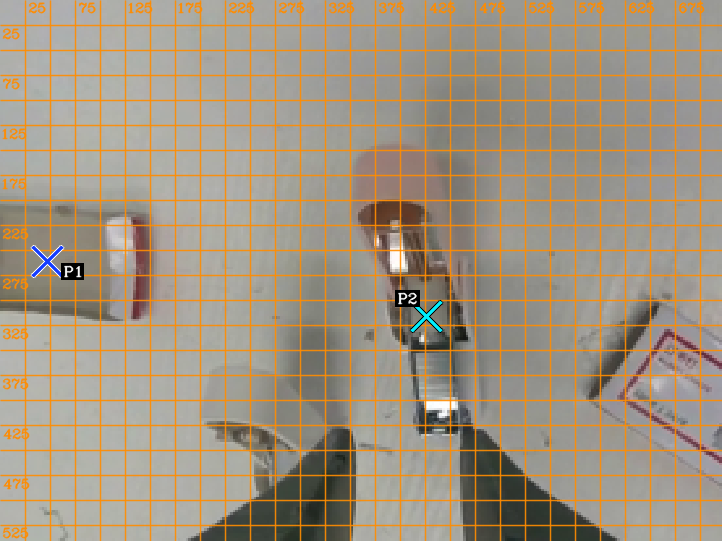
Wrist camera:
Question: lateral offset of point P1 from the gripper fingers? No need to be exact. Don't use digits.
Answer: left: fourteen centimetres

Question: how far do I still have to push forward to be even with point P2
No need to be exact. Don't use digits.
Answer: seven centimetres

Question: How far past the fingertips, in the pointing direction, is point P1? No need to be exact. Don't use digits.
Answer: eleven centimetres

